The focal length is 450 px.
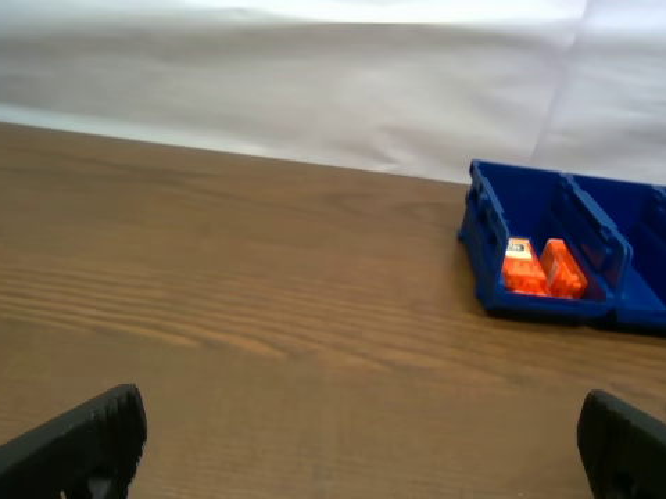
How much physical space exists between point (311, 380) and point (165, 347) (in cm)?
10.6

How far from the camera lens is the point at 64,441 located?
0.078 metres

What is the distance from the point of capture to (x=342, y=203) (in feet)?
1.713

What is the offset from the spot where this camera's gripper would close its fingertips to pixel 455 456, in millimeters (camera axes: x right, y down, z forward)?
(70, 89, 171)

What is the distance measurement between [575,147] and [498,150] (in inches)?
3.74

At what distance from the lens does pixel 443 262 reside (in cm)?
43.7

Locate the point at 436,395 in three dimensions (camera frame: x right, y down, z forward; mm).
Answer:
(71, 100, 303)

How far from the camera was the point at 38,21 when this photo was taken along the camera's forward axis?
0.544 m

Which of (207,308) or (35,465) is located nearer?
(35,465)

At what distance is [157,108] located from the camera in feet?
1.920

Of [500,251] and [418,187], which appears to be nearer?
[500,251]

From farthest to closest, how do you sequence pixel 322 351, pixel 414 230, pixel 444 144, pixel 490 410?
1. pixel 444 144
2. pixel 414 230
3. pixel 322 351
4. pixel 490 410

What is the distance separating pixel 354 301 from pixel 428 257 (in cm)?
10.8

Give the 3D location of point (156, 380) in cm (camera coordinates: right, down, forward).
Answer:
(-11.5, 8.5, 29.7)

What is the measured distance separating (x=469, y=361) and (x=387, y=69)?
1.164 feet

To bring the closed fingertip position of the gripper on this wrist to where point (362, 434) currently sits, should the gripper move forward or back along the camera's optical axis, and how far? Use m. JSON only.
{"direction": "forward", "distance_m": 0.179}

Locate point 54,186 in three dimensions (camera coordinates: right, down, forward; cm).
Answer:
(-29.8, -6.8, 49.3)

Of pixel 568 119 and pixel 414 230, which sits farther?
pixel 568 119

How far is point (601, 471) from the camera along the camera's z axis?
0.080 meters

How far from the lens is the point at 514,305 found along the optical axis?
35.4cm

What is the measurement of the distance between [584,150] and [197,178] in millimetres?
480

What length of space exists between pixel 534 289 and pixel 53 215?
0.455m

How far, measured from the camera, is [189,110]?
1.907 feet

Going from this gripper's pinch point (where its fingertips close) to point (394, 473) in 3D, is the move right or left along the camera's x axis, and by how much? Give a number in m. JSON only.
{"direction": "right", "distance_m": 0.031}

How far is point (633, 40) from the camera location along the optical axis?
483 millimetres

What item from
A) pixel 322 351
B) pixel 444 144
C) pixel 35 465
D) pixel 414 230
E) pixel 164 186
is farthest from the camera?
pixel 444 144

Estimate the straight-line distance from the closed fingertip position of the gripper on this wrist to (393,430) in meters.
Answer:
0.202
